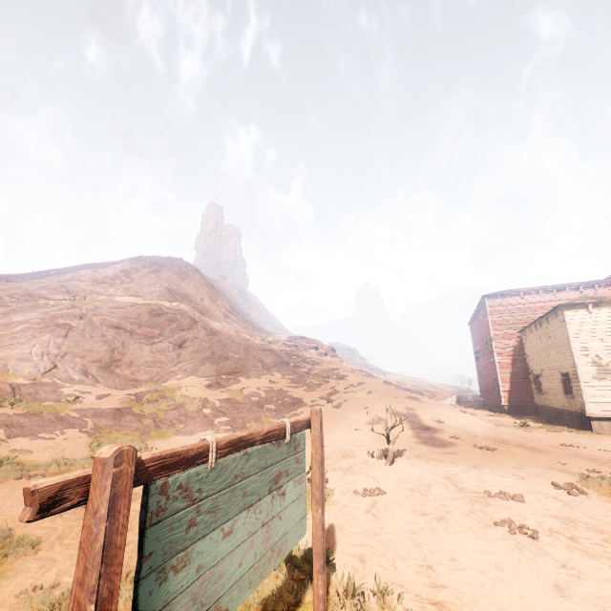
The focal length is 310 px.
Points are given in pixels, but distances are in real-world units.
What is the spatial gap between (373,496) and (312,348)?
3195cm

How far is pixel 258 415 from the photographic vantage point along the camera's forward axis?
57.0ft

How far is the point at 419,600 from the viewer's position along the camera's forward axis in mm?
3818

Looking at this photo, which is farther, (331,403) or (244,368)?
(244,368)

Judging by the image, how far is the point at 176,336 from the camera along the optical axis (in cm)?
2581

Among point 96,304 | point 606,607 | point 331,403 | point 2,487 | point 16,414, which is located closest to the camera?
point 606,607

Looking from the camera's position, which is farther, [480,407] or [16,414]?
[480,407]

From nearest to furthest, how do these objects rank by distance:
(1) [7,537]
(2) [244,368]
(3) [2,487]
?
(1) [7,537] < (3) [2,487] < (2) [244,368]

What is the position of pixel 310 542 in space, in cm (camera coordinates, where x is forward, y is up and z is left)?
(523, -406, -9)

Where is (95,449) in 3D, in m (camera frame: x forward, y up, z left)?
(12.32, -5.79, 8.45)

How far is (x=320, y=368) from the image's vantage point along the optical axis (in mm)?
25562

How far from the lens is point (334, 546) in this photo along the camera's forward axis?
5094 mm

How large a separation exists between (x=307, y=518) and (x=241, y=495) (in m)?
4.59

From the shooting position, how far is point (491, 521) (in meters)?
5.96

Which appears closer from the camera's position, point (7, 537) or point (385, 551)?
point (385, 551)

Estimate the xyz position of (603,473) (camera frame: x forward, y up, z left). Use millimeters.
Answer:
(9000, -4936, -8789)

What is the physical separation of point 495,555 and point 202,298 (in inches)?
1584

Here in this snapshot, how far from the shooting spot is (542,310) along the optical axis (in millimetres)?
28141

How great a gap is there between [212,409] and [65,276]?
31540mm

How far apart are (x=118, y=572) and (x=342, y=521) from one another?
5.68m

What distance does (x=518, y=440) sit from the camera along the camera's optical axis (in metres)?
13.5

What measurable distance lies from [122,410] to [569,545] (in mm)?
17225

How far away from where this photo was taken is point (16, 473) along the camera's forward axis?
956 cm
